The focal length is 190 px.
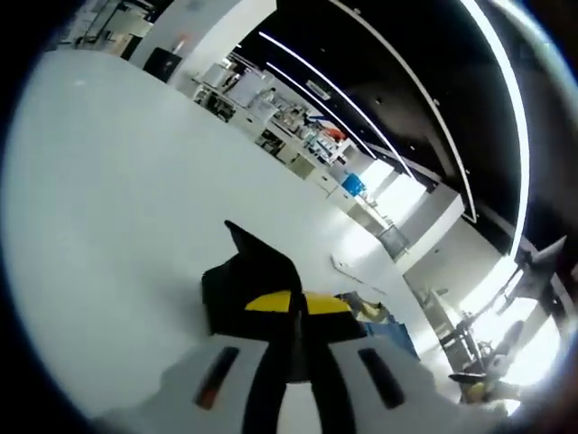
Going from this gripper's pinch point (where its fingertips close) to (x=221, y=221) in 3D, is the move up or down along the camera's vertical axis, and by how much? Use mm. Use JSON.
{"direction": "up", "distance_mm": 35}

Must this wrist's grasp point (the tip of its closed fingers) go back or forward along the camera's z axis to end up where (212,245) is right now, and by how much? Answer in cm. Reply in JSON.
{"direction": "forward", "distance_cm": 13.2}

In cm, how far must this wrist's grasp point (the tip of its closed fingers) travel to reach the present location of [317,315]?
4.1

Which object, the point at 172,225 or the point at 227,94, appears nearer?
the point at 172,225

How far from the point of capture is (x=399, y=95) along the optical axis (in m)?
2.611

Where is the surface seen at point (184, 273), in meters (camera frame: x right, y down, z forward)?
(-0.130, 0.071, 0.185)

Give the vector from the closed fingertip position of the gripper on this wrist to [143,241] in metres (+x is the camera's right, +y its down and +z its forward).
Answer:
(-0.177, -0.015, 0.043)

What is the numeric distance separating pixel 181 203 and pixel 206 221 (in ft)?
0.172

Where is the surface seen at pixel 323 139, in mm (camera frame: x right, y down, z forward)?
(915, -2410, 5987)

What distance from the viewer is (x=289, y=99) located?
5.637m

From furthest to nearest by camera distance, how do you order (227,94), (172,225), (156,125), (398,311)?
(227,94), (398,311), (156,125), (172,225)

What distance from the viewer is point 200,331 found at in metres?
0.143

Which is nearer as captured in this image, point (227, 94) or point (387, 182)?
point (227, 94)

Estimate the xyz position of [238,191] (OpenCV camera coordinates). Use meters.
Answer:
(-0.134, -0.048, 0.428)

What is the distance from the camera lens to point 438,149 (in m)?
2.988

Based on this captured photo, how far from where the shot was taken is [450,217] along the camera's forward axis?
3.508 metres

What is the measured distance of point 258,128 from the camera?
6.845ft

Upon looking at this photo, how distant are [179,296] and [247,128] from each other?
2.239 m

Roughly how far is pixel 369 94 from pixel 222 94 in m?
3.158

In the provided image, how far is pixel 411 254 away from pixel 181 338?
4777mm

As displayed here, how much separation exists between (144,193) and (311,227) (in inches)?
16.85

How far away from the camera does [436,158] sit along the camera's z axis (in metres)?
3.329

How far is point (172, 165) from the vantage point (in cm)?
31.8

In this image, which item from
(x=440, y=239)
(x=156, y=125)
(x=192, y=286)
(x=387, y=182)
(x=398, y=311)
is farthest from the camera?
(x=387, y=182)

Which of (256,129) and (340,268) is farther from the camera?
(256,129)

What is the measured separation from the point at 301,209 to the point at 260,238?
0.911 ft

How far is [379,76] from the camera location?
8.290ft
